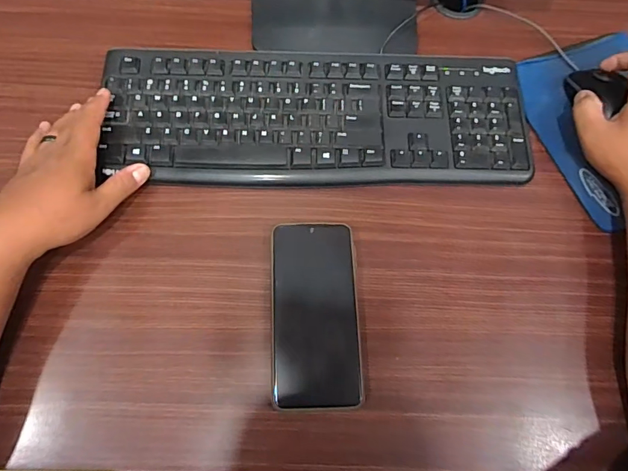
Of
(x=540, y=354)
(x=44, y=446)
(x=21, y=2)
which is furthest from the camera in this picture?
(x=21, y=2)

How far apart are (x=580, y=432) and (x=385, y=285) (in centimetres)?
20.7

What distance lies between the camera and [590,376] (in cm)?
39.9

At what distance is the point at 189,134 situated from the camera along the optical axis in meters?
0.426

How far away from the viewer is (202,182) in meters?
0.424

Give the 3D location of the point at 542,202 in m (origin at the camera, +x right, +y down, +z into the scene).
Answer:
(0.232, -0.034, 0.447)

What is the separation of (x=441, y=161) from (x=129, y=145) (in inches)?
12.15

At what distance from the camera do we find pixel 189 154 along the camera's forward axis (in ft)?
1.383

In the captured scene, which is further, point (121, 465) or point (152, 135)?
point (152, 135)

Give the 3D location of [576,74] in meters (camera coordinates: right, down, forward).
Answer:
(0.289, -0.177, 0.486)

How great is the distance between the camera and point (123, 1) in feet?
1.644

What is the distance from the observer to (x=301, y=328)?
1.233 feet

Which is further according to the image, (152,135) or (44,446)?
(152,135)

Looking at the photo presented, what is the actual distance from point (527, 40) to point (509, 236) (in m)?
0.255

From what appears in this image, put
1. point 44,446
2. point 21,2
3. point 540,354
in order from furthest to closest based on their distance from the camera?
point 21,2 > point 540,354 > point 44,446

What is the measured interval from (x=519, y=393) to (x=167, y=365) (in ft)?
1.031

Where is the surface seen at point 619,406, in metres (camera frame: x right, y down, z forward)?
(0.266, 0.150, 0.387)

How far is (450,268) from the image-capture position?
16.66 inches

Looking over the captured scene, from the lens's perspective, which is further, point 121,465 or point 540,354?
point 540,354

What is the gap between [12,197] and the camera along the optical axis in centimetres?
35.0

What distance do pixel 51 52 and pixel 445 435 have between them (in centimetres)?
55.7

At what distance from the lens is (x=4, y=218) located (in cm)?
33.3

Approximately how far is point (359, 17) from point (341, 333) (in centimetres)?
35.8
